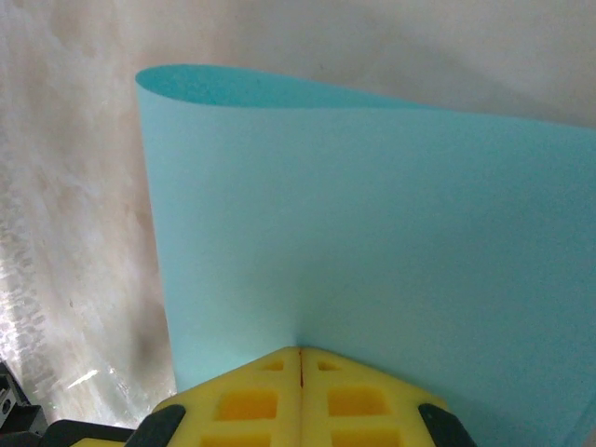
Distance of the spot at x=415, y=394 from the lens? (Unit: metres) Answer in JSON.
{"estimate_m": 0.07}

Of the two, the spot at x=61, y=356 and the spot at x=247, y=164, which is closest to the camera? Answer in JSON.
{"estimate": "spot at x=247, y=164"}

Tell me if the spot at x=511, y=406 is beyond 0.03 m from the camera. Answer in JSON.
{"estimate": true}

Length of the straight line joining the spot at x=61, y=356 and the spot at x=473, y=42? (Unit: metres) Answer in JSON.
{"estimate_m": 0.29}

dist the spot at x=401, y=249 to the spot at x=415, y=394? (Unit: metres) Answer in JSON.
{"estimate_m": 0.03}

Quick check: how far is the spot at x=247, y=164 from the spot at x=511, y=406? (Unit: metres) Answer in JSON.
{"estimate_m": 0.07}

